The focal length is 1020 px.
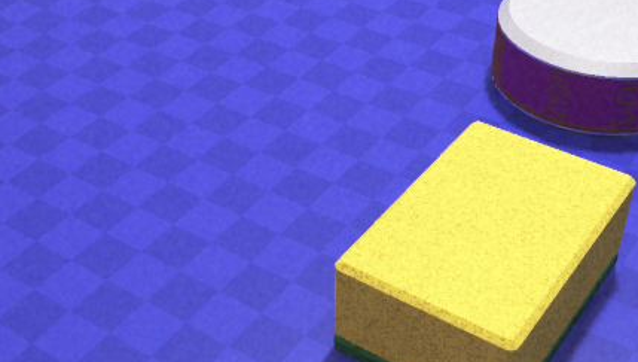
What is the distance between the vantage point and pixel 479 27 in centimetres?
48.0

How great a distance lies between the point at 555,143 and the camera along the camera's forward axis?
0.409 metres

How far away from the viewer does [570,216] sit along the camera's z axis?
317 millimetres

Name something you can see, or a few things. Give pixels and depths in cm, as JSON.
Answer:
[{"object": "sponge", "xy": [481, 271], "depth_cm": 29.8}, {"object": "can", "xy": [601, 52], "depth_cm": 39.6}]

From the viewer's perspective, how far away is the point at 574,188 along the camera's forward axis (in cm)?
32.8

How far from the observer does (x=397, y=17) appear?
488 millimetres

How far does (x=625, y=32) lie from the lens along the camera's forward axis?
0.408 meters

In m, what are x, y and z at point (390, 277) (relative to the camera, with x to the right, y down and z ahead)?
(0.020, 0.028, 0.296)

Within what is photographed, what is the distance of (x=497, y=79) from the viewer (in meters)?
0.431

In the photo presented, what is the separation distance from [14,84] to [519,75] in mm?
217

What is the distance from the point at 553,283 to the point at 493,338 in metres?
0.028

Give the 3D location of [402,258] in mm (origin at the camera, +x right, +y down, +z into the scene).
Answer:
(24, 23, 302)

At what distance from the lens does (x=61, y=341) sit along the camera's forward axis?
1.067 ft
